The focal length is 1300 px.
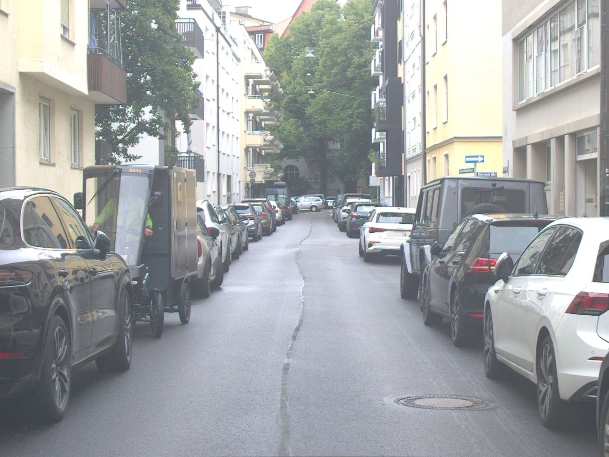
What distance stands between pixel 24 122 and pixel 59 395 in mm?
18656

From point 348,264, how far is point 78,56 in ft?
26.2

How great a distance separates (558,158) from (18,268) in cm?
2522

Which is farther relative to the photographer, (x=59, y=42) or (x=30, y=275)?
(x=59, y=42)

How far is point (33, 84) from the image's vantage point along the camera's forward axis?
89.6 ft

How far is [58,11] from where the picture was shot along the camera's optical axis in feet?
90.5

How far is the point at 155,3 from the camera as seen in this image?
39161mm

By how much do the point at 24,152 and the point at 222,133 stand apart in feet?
172

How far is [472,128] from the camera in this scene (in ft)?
170

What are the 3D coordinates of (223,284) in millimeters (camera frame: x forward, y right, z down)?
(23827, -1467, 1015)

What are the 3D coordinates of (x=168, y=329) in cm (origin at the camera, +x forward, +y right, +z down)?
(1489, -155, 115)

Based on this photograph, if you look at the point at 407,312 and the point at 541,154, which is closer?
the point at 407,312

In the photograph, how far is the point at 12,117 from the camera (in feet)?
87.4

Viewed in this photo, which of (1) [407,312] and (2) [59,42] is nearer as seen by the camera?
(1) [407,312]

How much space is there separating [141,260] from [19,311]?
675cm

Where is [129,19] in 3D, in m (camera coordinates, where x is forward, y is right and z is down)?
(38.67, -5.17, -6.15)

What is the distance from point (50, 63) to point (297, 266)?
7511mm

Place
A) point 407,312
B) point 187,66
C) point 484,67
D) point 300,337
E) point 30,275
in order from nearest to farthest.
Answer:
point 30,275 → point 300,337 → point 407,312 → point 187,66 → point 484,67

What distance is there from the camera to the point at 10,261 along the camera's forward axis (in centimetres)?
846

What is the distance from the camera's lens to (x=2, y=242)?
851 cm

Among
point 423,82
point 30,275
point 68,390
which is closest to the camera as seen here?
point 30,275

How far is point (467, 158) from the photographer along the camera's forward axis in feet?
170

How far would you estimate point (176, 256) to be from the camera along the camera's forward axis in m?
15.9
